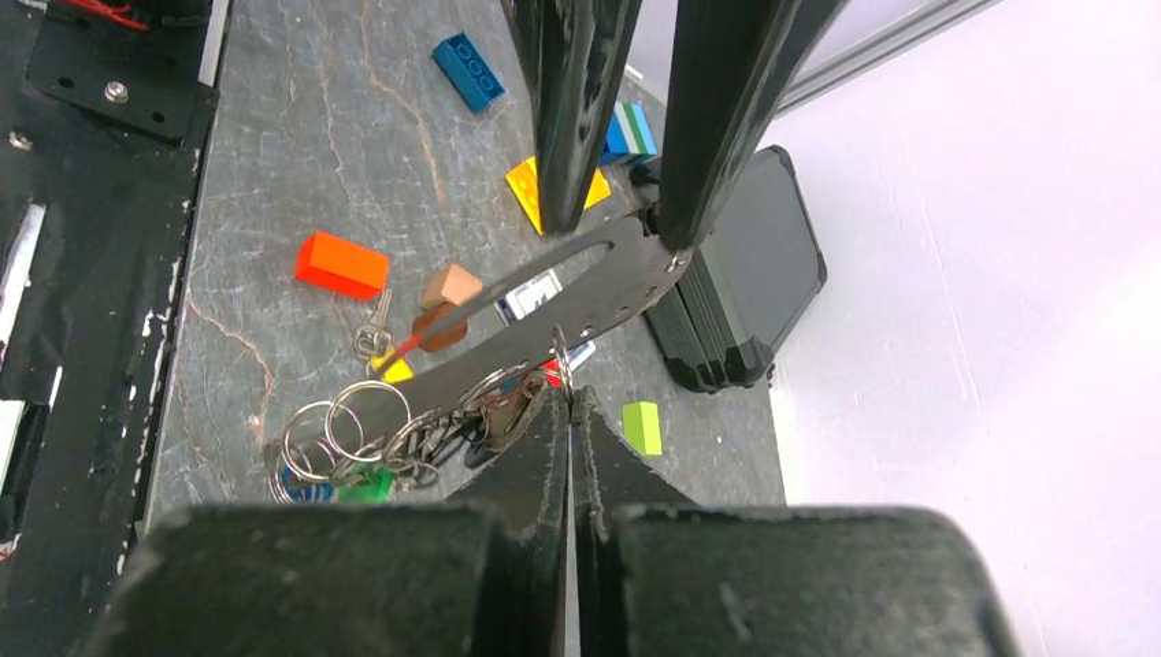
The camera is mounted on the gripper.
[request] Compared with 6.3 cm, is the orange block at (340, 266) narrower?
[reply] yes
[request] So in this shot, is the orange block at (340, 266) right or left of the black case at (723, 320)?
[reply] left
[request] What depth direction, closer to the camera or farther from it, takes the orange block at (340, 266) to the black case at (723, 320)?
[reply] farther
